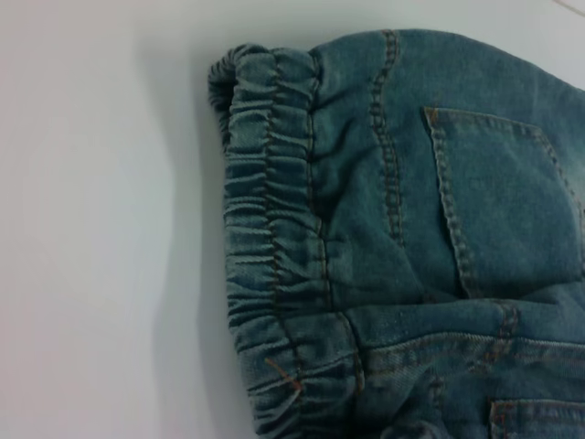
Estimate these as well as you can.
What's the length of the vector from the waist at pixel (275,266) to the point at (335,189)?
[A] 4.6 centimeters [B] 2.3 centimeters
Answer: A
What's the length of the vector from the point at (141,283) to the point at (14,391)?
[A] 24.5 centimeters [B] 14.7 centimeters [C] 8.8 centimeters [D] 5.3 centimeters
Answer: D
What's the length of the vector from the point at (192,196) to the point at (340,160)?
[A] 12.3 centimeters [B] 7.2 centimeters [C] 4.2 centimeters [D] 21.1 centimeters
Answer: B
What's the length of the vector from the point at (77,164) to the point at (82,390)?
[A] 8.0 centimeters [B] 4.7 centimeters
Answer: A
